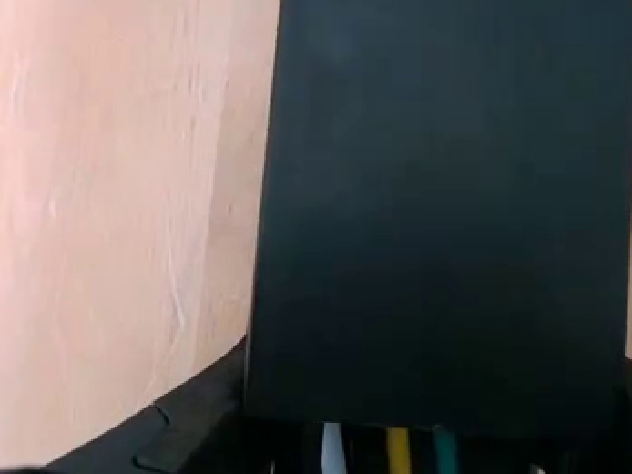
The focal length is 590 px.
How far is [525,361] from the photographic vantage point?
0.247ft

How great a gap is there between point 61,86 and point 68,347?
58mm

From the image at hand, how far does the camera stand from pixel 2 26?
0.14 meters

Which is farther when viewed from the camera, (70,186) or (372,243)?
(70,186)

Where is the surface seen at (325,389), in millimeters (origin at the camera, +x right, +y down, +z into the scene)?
(1, 20, 77)

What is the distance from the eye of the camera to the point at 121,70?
0.453ft

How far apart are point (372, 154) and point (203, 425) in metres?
0.04

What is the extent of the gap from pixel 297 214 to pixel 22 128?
88 mm

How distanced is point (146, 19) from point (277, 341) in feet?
0.31

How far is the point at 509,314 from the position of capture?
0.250ft

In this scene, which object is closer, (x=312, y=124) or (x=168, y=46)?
(x=312, y=124)

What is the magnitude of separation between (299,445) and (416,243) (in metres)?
0.03

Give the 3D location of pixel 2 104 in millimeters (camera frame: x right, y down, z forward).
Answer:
(-70, -29, 139)

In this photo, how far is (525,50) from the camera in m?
0.08

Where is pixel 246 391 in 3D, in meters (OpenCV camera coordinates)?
(-0.009, 0.020, 0.078)

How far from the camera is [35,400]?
129 mm

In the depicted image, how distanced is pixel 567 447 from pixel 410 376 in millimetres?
27

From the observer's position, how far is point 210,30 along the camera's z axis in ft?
0.45

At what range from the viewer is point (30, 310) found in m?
0.13

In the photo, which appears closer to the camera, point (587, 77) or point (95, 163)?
point (587, 77)

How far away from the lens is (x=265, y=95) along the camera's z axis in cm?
13.5
